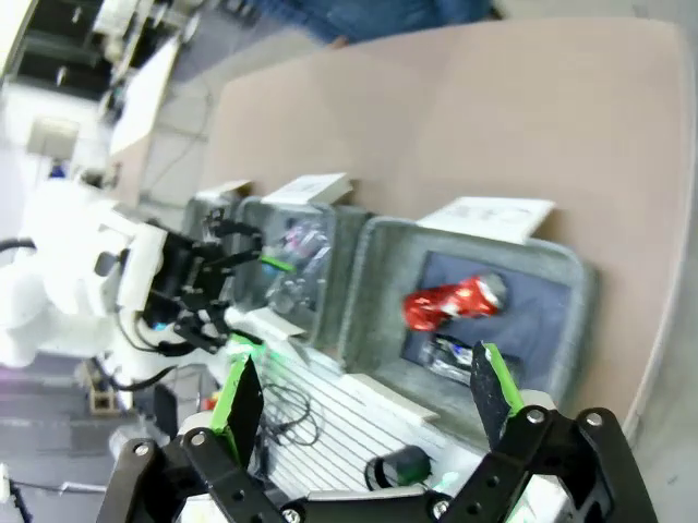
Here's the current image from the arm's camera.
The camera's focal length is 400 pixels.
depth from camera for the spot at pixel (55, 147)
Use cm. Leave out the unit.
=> 396.1
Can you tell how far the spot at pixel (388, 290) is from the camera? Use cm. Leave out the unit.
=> 56.5
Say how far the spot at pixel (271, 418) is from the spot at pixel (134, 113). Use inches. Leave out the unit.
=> 83.7
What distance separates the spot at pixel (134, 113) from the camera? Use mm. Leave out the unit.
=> 2143
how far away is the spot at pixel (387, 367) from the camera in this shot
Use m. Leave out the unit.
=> 0.565
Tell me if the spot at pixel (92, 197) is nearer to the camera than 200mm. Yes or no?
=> no
